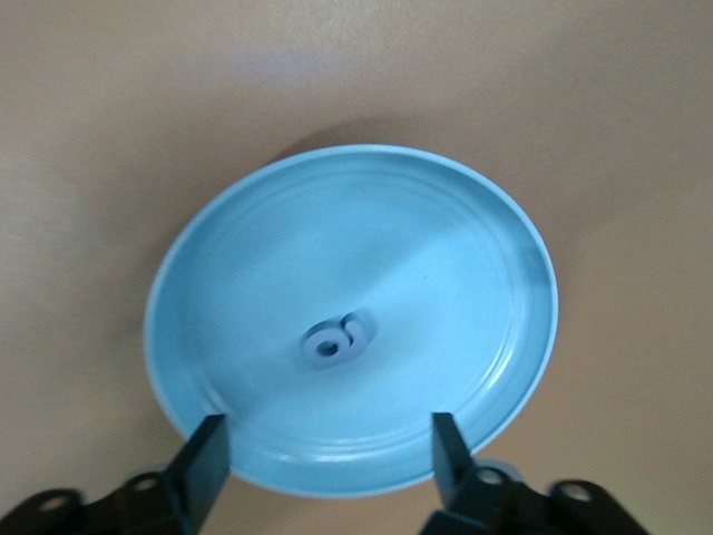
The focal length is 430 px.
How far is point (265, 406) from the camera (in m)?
0.23
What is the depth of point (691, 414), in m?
0.29
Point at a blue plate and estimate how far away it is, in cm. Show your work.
Location: (394, 236)
Endpoints: (146, 321), (556, 321)
Size in pixels = 556 - 146 = 410 px
Physical size ≈ 19.0 cm
Distance from the camera = focal length · physical size / size in pixels = 430 · 19.0 / 410 = 19.9 cm
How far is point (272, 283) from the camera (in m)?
0.21
